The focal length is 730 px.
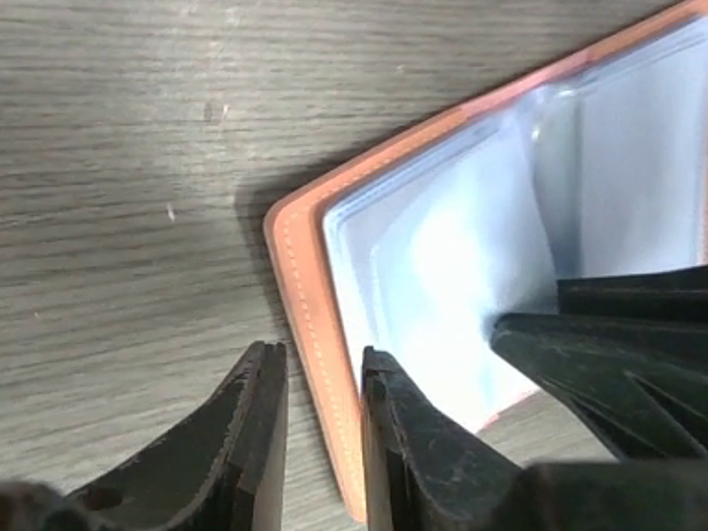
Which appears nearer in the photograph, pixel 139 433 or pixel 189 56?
pixel 189 56

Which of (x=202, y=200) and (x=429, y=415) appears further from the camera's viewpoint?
(x=202, y=200)

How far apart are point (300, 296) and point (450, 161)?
48 millimetres

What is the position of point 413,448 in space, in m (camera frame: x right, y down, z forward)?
(0.007, 0.023, 0.091)

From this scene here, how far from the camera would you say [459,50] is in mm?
171

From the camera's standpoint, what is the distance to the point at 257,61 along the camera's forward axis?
145 millimetres

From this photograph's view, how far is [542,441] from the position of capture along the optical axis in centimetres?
25.4

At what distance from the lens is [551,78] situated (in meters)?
0.188

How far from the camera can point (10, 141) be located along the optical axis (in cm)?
12.5

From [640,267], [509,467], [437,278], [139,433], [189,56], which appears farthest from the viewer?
[640,267]

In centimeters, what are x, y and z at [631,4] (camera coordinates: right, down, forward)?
(7.4, -7.0, 19.7)

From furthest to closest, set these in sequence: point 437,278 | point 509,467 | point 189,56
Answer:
point 437,278 → point 189,56 → point 509,467

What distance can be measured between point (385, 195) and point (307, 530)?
0.331 feet

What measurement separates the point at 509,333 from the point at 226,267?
81 mm

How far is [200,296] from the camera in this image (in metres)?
0.157

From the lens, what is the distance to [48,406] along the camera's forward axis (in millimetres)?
148

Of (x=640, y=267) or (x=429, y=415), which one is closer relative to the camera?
(x=429, y=415)

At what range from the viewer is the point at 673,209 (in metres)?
0.228

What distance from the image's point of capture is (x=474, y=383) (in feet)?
0.683

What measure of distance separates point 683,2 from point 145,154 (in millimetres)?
159

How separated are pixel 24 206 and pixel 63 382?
0.126ft

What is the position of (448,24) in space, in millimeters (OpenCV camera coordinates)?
(21, -55, 167)

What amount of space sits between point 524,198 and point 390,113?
0.047 meters
